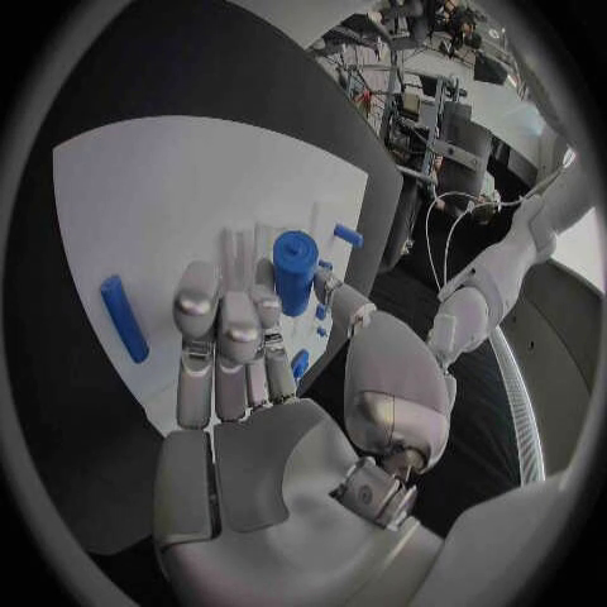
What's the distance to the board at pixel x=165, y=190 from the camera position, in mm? roughly 75 mm
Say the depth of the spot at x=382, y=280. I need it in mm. roughly 2191 mm
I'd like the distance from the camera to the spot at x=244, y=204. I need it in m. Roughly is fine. roughly 0.12 m
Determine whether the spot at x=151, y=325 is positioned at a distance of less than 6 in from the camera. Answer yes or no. yes
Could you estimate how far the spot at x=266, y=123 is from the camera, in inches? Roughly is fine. roughly 4 in
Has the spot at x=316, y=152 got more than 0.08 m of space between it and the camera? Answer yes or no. yes
